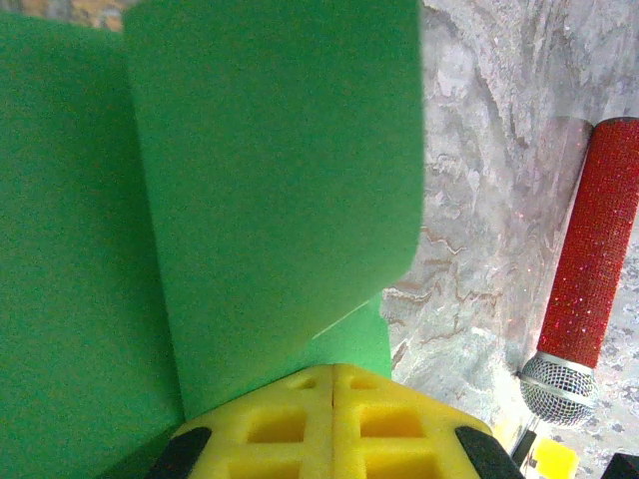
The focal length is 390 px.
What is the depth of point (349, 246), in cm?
8.6
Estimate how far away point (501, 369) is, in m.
0.25
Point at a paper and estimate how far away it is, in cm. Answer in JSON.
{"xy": [271, 180], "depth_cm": 6.6}
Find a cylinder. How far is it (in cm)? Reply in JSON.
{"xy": [589, 270], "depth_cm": 27.8}
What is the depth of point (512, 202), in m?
0.19
